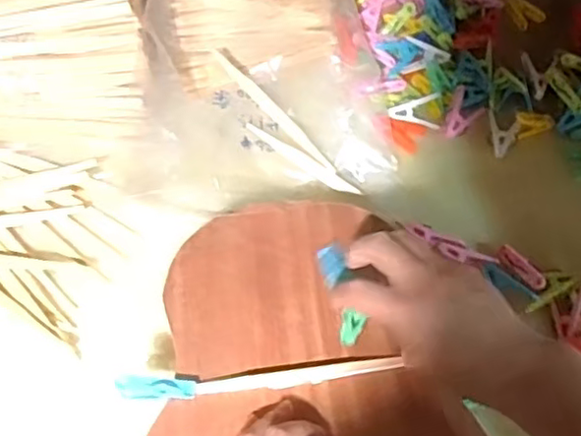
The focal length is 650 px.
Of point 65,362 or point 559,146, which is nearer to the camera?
point 65,362

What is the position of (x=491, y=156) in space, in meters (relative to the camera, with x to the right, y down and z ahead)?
(0.199, -0.059, 0.647)

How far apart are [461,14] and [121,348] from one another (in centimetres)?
49.9

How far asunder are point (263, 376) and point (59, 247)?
23.6 centimetres

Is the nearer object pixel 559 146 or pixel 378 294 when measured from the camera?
pixel 378 294

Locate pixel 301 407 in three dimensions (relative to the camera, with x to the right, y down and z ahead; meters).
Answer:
(0.008, 0.136, 0.457)

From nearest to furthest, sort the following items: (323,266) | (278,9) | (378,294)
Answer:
(378,294) → (323,266) → (278,9)

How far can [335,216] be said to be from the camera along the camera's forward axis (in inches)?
21.19

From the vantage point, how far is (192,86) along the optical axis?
0.68 metres

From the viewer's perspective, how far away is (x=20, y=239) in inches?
23.19

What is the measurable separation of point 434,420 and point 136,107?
0.40 metres

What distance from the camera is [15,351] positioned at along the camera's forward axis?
0.54 m

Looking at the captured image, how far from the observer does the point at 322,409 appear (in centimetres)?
46.4

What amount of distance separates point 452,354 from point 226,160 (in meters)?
0.32

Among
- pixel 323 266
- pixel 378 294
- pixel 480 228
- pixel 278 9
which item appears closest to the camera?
pixel 378 294

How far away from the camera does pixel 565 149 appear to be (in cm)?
65.4

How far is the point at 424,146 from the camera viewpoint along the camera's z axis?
2.134 feet

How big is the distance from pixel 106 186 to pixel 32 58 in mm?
140

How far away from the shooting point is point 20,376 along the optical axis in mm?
533

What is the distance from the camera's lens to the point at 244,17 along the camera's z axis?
69.2 cm

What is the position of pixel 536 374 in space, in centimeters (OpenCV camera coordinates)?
(14.3, 9.1, 37.4)

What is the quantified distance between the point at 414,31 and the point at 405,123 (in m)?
0.11

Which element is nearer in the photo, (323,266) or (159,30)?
(323,266)
